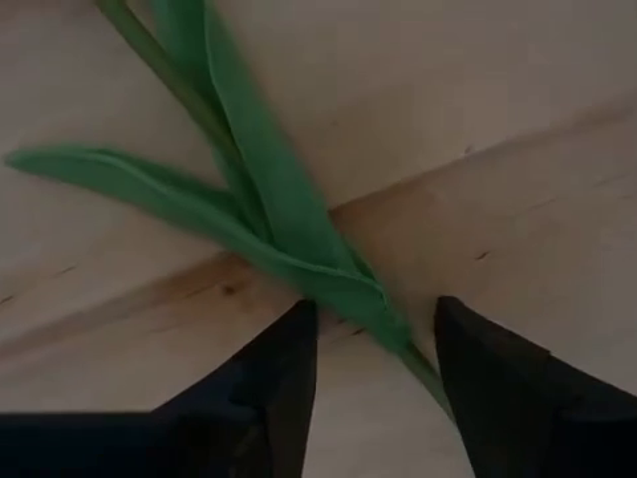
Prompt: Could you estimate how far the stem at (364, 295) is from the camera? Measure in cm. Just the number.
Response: 10.4

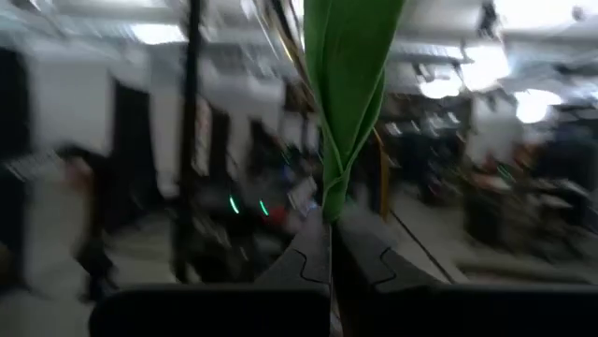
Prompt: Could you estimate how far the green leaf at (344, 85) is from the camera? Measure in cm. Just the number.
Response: 10.6

